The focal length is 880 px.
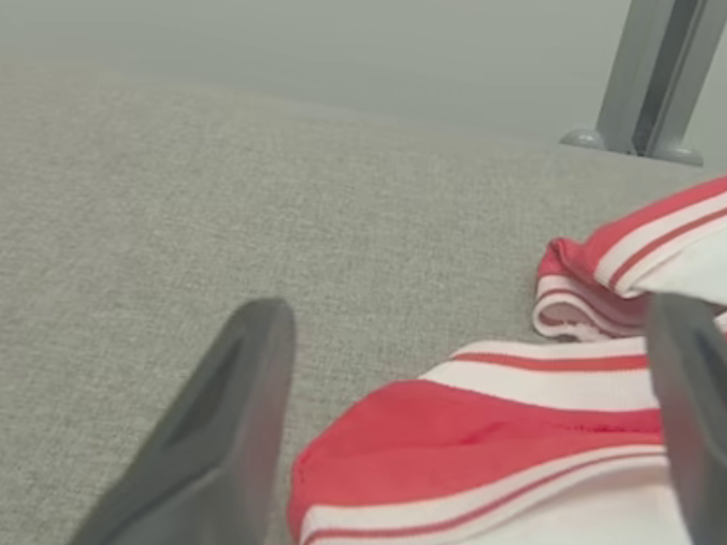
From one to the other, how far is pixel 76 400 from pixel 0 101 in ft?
0.61

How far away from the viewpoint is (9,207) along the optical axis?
0.967 feet

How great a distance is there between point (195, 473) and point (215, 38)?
0.63m

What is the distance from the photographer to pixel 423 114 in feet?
2.23

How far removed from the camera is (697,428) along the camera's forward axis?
0.08 meters

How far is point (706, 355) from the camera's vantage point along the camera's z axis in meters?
0.09

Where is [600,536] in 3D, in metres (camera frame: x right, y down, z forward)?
(0.041, 0.047, 0.151)

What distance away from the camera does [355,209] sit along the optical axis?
0.31 metres

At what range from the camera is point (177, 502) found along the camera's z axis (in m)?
0.08

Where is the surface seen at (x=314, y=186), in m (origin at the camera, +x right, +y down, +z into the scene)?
(-0.017, -0.031, 0.325)

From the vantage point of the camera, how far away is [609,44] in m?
0.62

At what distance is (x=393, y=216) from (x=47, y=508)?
0.498ft

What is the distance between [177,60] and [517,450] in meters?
0.58

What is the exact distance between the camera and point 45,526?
196mm

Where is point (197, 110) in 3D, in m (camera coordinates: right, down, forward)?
(-0.068, -0.067, 0.380)

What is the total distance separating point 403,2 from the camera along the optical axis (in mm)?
635
